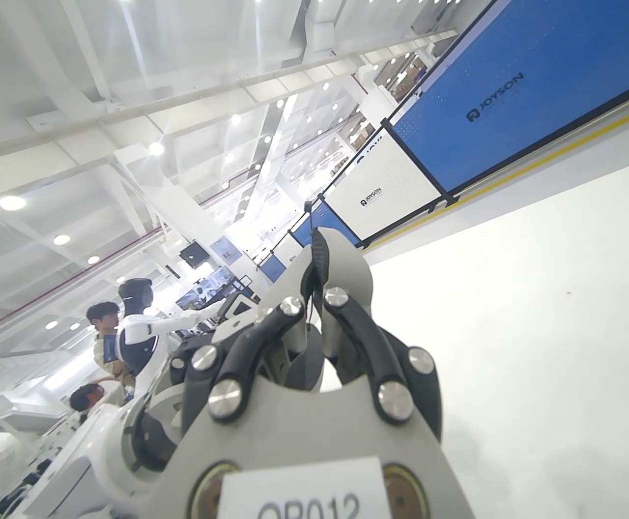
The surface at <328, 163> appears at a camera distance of 27.8 feet.
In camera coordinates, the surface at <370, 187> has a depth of 9.3 feet.
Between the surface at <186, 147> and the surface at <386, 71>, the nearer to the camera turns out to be the surface at <186, 147>.
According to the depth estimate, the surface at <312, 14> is 20.3 feet from the camera.
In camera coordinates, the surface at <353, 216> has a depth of 10.7 feet.
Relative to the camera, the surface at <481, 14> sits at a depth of 5.0 feet.
